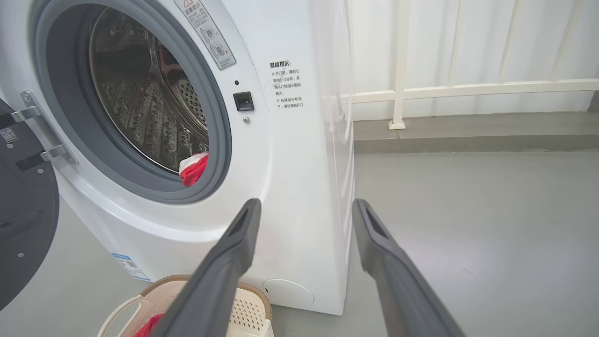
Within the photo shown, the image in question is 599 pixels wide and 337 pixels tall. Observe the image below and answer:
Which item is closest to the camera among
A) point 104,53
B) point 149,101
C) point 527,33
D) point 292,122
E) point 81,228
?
point 292,122

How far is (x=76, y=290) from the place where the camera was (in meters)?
0.619

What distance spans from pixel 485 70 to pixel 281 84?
974 millimetres

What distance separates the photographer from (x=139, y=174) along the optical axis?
426 mm

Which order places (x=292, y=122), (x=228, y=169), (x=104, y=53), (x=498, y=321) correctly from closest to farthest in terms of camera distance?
1. (x=292, y=122)
2. (x=228, y=169)
3. (x=498, y=321)
4. (x=104, y=53)

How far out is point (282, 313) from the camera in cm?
47.8

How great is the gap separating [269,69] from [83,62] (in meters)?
0.376

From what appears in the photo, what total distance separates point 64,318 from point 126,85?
2.077 ft

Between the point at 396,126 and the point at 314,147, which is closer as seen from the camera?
the point at 314,147

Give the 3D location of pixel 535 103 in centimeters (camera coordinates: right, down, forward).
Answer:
(94.8, -25.3, 86.9)

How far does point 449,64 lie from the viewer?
2.777ft

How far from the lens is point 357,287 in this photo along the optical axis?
1.640 ft

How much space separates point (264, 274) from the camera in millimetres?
413

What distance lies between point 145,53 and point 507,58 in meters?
1.168

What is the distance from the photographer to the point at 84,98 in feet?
1.280

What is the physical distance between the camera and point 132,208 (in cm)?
44.1

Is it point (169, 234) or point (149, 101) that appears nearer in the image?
point (169, 234)

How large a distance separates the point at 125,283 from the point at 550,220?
114.9 centimetres

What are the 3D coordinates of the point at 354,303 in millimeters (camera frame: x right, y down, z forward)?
(115, 289, 471)

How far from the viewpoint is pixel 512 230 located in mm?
548

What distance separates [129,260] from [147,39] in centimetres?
55.3

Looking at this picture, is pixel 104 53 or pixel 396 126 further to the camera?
pixel 396 126

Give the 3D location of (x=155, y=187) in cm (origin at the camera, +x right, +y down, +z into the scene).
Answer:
(-26.3, 4.0, 40.9)
